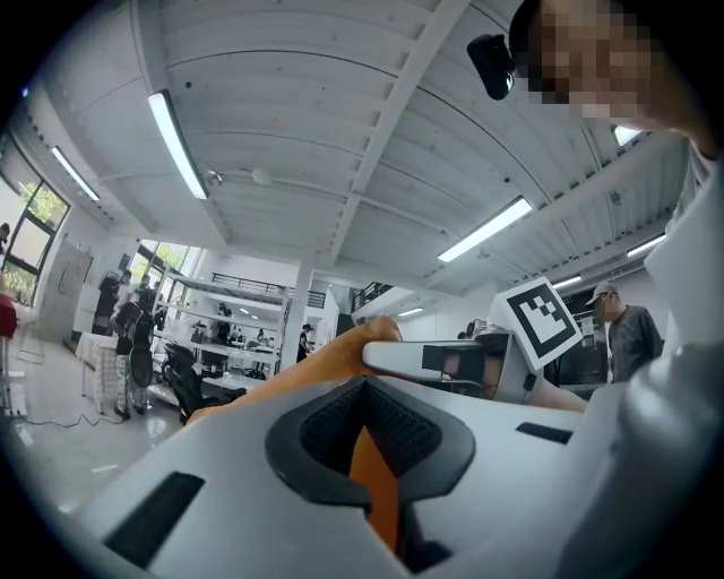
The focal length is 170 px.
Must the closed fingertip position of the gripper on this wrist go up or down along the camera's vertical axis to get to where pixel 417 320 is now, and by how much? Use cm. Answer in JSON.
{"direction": "down", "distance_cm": 90.4}

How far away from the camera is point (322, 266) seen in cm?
303.8

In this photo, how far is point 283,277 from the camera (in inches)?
285.56

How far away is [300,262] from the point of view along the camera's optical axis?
2872 millimetres

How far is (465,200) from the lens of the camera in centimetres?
162.1

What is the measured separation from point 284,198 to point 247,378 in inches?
103.41

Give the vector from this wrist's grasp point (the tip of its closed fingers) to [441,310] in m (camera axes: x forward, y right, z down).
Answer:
(4.247, 2.144, 0.501)

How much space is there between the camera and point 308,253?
2951 millimetres

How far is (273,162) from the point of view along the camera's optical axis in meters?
1.366

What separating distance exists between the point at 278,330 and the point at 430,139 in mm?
2588

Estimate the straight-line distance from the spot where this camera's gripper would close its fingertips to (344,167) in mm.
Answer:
1843

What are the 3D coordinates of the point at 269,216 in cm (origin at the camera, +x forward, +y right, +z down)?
(214.6, -131.0, -104.6)

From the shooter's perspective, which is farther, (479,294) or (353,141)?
(479,294)

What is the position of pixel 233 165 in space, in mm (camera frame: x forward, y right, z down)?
(1333, -1382, -1342)

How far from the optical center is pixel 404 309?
528.2 cm

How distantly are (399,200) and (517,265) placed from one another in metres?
2.707

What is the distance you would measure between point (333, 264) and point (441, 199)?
79.27 inches

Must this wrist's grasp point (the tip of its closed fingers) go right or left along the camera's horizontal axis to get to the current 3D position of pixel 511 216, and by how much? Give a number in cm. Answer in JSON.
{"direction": "right", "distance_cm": 135.8}

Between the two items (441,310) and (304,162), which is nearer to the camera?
(304,162)

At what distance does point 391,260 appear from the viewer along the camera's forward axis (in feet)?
10.079

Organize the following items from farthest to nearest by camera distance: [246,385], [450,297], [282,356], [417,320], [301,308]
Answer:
[417,320], [450,297], [301,308], [282,356], [246,385]

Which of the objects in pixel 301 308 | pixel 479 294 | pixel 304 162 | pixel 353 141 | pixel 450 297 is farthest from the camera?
pixel 450 297

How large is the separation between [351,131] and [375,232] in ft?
4.512

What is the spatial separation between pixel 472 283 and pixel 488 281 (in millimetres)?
365

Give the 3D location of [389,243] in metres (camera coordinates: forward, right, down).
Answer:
(2.600, 0.431, -0.726)

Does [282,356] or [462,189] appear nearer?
[462,189]

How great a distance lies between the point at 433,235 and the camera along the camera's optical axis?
2.284 m
